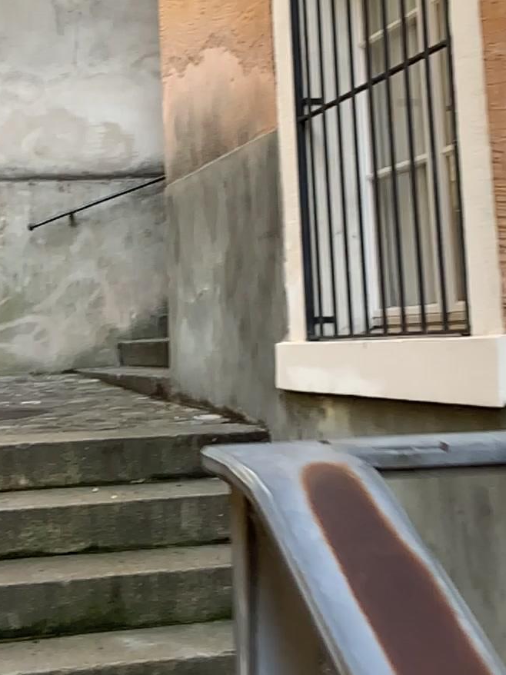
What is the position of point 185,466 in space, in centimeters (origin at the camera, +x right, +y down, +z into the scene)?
(-23, 43, 420)

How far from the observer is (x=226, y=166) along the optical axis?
4612 millimetres

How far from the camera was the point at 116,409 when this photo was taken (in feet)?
14.5

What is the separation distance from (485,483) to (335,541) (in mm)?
2535

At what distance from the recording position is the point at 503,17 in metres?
2.68

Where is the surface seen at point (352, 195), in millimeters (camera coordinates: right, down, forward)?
(317, -448, 3918)

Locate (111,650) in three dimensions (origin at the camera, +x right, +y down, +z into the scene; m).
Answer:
(-0.37, 0.80, 3.27)

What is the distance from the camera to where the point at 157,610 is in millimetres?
3520

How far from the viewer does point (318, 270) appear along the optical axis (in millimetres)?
3920

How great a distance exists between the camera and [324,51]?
4.04 metres

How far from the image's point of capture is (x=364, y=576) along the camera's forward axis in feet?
1.51

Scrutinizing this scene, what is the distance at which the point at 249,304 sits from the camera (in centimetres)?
433

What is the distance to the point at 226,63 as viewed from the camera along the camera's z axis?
464cm
